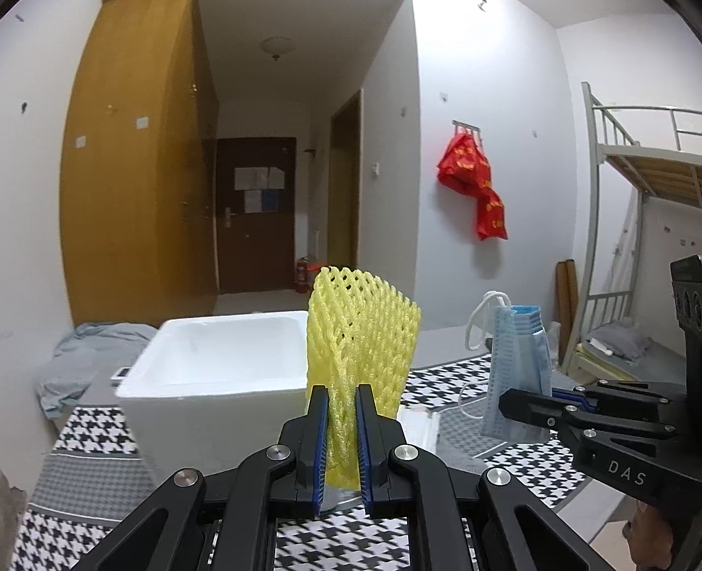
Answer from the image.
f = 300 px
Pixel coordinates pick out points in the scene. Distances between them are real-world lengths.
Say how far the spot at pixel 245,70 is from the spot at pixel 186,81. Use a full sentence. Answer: From the spot at pixel 245,70 to the spot at pixel 186,81 it is 1.34 m.
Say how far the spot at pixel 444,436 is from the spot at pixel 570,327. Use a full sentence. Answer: From the spot at pixel 444,436 to the spot at pixel 570,327 it is 2.30 m.
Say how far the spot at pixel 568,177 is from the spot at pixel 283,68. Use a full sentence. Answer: From the spot at pixel 568,177 to the spot at pixel 283,68 it is 2.80 m.
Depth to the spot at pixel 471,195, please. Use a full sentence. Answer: The spot at pixel 471,195 has a depth from the camera of 1.51 m.
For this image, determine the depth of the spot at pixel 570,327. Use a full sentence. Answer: Measured from the camera, the spot at pixel 570,327 is 1.96 m away.
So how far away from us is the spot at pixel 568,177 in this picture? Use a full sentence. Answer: The spot at pixel 568,177 has a depth from the camera of 1.85 m.
